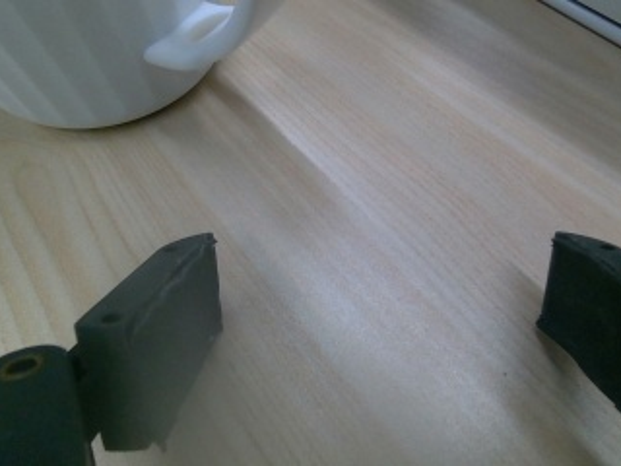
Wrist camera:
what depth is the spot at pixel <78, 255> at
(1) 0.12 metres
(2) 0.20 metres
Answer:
(1)
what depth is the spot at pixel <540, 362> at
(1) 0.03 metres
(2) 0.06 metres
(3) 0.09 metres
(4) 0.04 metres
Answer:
(3)
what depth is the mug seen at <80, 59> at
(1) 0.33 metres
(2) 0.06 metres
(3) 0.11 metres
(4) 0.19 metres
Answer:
(3)
